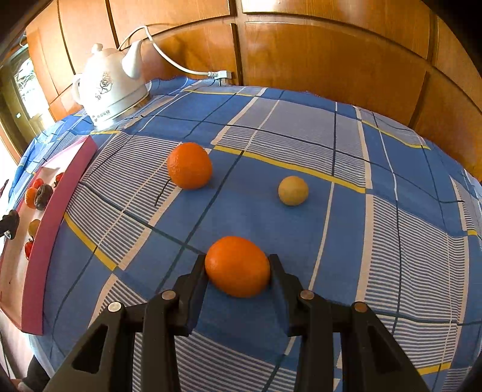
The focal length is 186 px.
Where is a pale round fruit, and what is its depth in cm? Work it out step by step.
Location: (293, 190)
Endpoints: (293, 175), (293, 206)
Size in pixels = 206 - 175 = 31 px
Actual size ≈ 2.4 cm
Distance = focal length * actual size / size in pixels = 186 * 2.4 / 31 = 14.4 cm
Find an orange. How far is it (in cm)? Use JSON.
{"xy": [238, 266], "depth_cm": 9.6}
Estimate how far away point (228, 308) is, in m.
0.105
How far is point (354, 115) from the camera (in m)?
0.226
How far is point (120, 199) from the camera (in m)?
0.162
